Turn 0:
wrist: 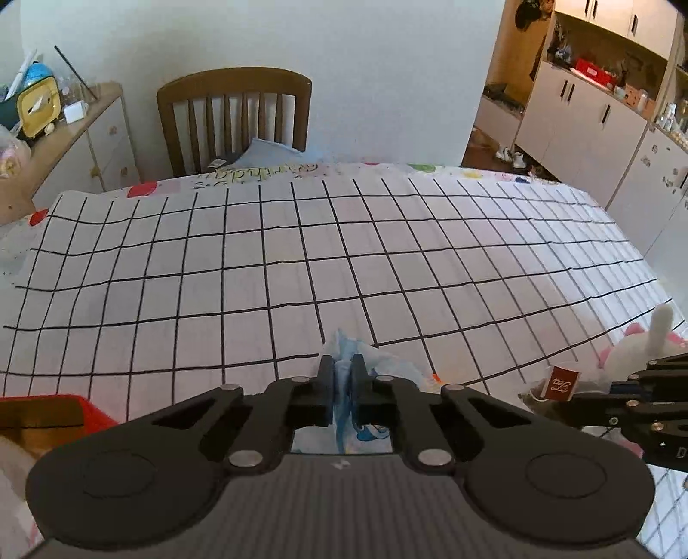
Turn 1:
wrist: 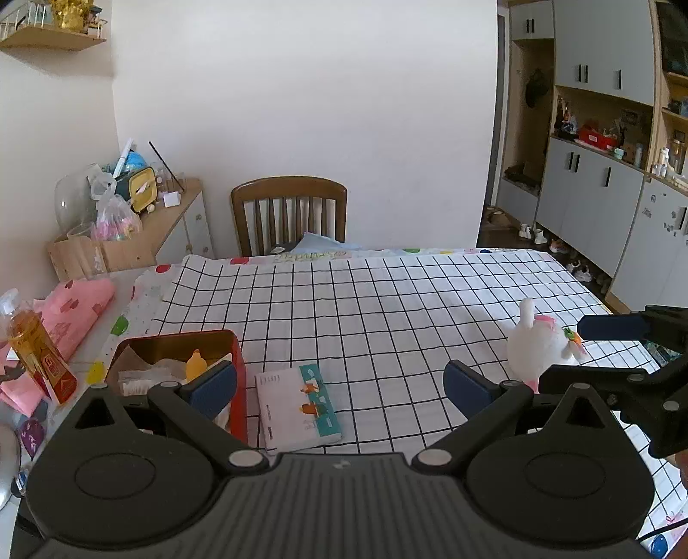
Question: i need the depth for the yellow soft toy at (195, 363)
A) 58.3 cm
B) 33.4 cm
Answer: B)

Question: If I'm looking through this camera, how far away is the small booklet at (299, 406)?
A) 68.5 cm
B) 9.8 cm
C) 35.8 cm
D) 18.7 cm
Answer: C)

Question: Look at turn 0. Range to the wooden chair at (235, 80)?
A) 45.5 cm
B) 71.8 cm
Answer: B)

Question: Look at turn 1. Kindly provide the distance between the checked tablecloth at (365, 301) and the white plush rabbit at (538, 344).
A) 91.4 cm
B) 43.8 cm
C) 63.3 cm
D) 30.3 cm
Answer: D)

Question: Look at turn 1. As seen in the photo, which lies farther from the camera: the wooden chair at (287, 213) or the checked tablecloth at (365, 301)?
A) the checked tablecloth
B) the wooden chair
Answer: B)

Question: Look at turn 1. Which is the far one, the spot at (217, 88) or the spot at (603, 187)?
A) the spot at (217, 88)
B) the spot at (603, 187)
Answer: B)

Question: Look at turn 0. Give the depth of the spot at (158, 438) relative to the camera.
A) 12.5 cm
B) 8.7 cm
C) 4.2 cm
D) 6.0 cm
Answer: D)

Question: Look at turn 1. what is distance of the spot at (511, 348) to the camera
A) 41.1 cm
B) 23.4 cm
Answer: A)

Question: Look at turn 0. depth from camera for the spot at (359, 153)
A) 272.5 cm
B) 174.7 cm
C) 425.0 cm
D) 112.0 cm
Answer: D)

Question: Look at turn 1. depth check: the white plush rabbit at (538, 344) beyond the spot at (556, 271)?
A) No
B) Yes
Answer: A)

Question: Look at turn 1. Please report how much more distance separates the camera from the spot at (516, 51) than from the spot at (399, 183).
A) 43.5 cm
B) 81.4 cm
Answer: B)

